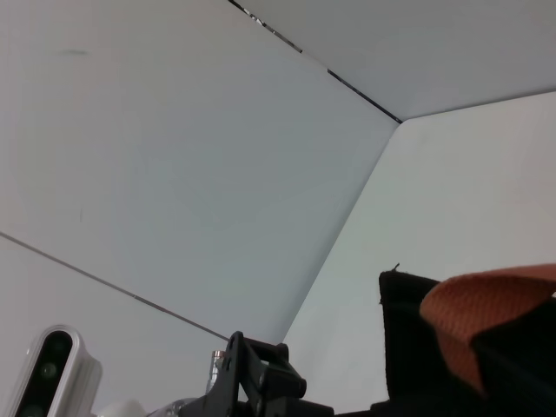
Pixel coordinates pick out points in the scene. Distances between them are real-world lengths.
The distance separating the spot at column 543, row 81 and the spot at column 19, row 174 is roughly 595 mm.
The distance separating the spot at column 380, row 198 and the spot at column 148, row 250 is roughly 324 mm.
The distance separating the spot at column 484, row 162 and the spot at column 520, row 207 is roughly 96 mm.
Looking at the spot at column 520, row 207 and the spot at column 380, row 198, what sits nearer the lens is the spot at column 520, row 207.
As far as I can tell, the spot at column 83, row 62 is 661 mm from the camera.
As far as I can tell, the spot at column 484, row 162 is 564 mm from the camera.
